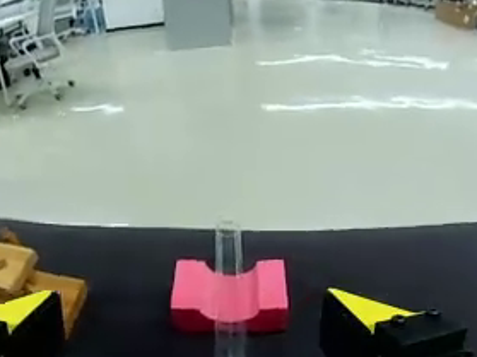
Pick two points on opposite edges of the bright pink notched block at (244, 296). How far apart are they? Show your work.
True size ≈ 7.8 cm
Endpoints: (171, 296), (286, 296)
Apparent size = 286 - 171 = 115 px
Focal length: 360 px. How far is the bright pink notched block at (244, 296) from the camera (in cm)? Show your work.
Distance = focal length · true size / apparent size = 360 · 7.8 / 115 = 24.4 cm
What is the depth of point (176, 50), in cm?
380.8
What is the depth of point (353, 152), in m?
1.915
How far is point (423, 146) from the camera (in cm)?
191.0
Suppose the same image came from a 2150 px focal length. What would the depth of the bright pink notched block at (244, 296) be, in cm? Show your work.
Distance = focal length · true size / apparent size = 2150 · 7.8 / 115 = 145.8 cm
